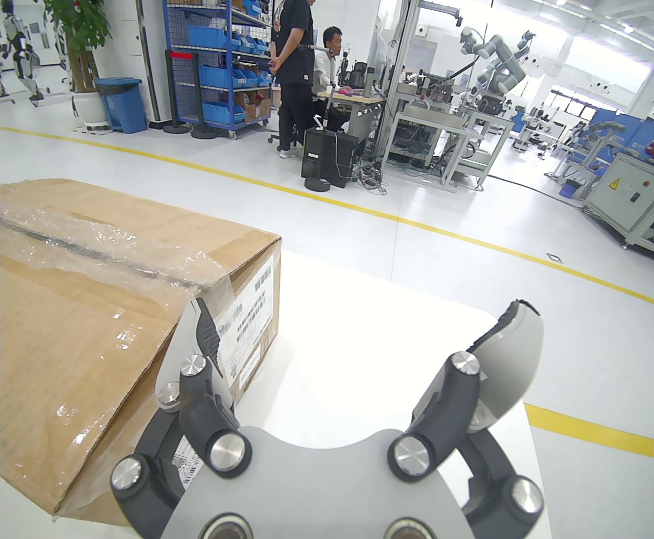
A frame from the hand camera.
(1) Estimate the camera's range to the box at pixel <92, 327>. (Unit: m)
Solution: The camera is 0.143 m from the box at pixel <92, 327>.
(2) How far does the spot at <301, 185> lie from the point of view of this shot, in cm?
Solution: I'd estimate 229.7 cm.
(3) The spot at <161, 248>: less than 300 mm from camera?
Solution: Yes
